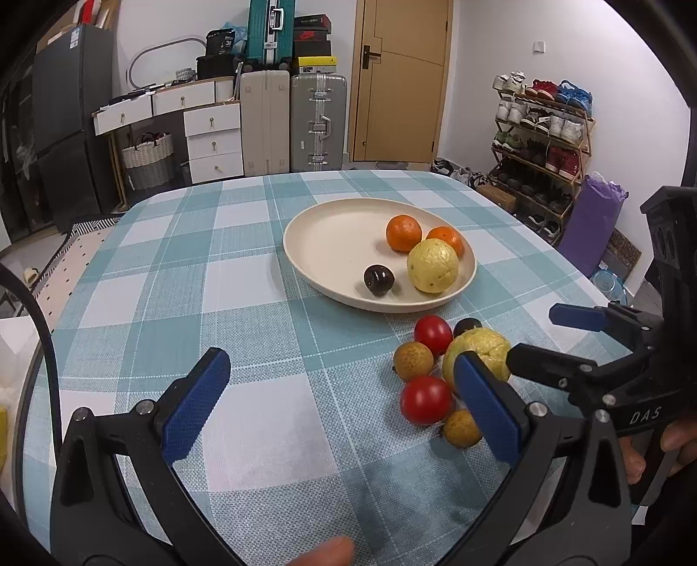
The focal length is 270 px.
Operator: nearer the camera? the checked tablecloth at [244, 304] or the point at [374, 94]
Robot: The checked tablecloth at [244, 304].
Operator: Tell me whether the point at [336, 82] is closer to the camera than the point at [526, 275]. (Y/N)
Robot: N.
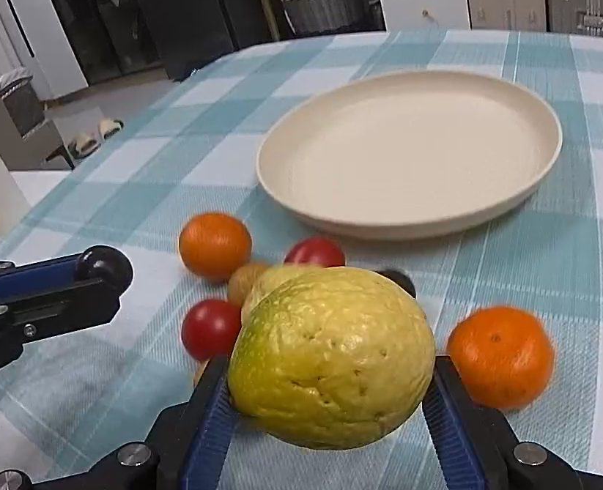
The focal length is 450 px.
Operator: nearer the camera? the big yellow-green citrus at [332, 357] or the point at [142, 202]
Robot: The big yellow-green citrus at [332, 357].
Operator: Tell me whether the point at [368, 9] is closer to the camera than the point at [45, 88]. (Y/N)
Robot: Y.
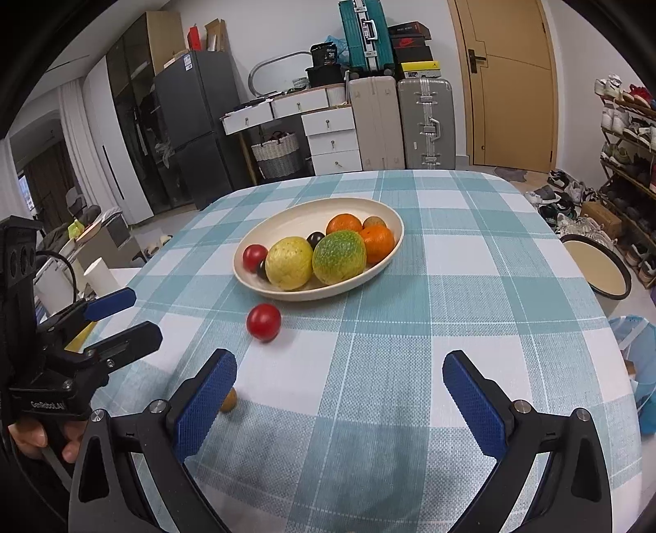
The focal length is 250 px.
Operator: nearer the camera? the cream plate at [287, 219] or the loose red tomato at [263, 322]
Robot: The loose red tomato.
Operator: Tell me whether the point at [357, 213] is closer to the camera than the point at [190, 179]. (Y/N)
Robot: Y.
